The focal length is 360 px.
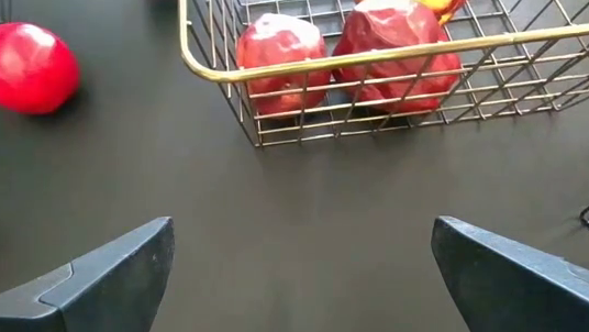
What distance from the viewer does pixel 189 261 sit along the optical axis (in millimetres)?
241

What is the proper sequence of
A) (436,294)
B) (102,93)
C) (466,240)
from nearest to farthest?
(466,240), (436,294), (102,93)

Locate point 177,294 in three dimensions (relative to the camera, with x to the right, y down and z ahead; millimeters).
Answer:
(-78, 85, 231)

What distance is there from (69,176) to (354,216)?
0.220 meters

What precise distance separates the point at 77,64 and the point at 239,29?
14.3cm

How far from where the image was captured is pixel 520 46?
32.4cm

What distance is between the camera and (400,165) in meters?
0.271

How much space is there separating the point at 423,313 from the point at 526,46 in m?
0.254

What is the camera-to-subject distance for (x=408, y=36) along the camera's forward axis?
0.233m

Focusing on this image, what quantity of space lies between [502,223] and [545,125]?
95 millimetres

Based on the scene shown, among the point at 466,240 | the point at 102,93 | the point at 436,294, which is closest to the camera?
the point at 466,240

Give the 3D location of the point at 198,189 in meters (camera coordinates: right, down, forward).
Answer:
(-0.072, 0.018, 0.264)

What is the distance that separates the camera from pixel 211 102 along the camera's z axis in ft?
0.983

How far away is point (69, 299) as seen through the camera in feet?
0.190

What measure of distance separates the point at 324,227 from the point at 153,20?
25.9 cm

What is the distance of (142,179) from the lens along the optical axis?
0.268 meters

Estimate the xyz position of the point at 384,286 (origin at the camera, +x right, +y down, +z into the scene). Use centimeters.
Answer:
(5.8, 7.9, 23.2)

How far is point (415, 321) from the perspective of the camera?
0.222 meters

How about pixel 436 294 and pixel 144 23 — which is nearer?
pixel 436 294

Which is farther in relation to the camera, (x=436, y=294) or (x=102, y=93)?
(x=102, y=93)

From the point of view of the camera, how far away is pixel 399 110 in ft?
0.815

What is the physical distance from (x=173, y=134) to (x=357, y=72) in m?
0.152
